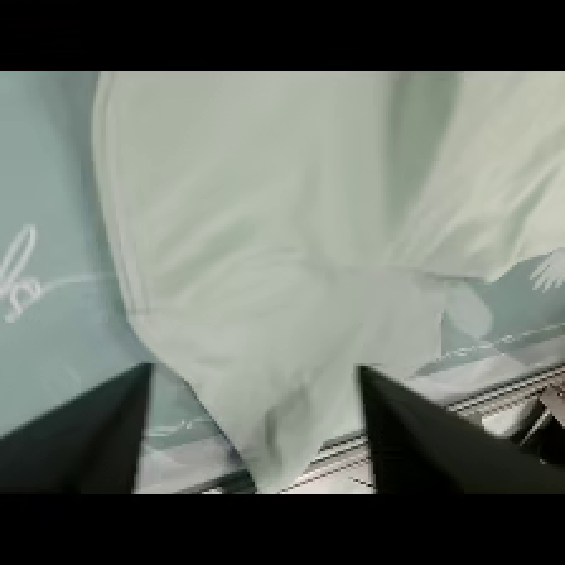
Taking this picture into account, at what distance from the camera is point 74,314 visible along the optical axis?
0.26m

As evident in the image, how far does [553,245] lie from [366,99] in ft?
0.90

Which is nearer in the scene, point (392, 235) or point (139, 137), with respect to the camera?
point (139, 137)

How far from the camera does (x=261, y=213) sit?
0.29 metres

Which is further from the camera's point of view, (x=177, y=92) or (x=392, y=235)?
(x=392, y=235)

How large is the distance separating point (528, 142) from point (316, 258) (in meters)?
0.17

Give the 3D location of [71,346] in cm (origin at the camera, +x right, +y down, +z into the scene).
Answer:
(-8.6, 2.5, 27.3)

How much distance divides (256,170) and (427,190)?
12.5 centimetres

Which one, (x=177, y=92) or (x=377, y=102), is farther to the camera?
(x=377, y=102)

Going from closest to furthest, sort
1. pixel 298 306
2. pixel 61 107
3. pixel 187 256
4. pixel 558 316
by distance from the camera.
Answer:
pixel 61 107 < pixel 187 256 < pixel 298 306 < pixel 558 316

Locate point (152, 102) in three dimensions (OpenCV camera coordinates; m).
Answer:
(-0.042, -0.071, 0.227)

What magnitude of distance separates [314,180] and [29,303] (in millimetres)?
142

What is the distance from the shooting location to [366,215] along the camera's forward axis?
331 mm

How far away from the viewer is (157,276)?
0.27 metres

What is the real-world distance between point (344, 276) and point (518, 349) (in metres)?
0.29

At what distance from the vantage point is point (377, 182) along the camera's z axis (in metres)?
0.32

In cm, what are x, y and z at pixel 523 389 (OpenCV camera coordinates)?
(26.4, 9.9, 61.5)

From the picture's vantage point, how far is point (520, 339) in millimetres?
552

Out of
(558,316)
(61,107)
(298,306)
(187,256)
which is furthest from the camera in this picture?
(558,316)

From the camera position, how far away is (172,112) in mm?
234

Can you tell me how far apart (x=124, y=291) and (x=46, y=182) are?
0.06m

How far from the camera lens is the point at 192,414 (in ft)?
1.16

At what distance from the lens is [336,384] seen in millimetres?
422
